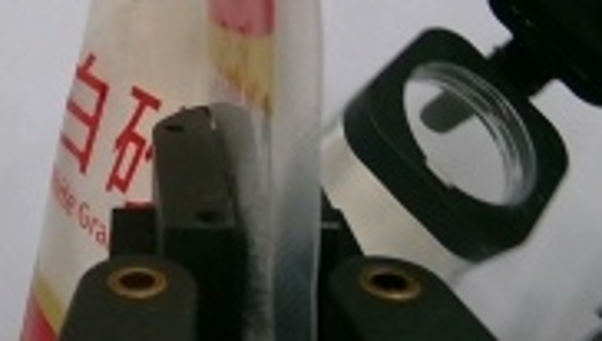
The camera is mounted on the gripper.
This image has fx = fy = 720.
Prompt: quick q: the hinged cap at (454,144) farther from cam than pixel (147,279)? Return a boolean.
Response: True

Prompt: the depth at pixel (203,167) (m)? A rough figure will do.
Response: 0.10 meters.

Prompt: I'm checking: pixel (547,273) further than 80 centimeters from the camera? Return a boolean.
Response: False

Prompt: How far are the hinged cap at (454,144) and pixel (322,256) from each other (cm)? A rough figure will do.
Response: 31 centimeters.

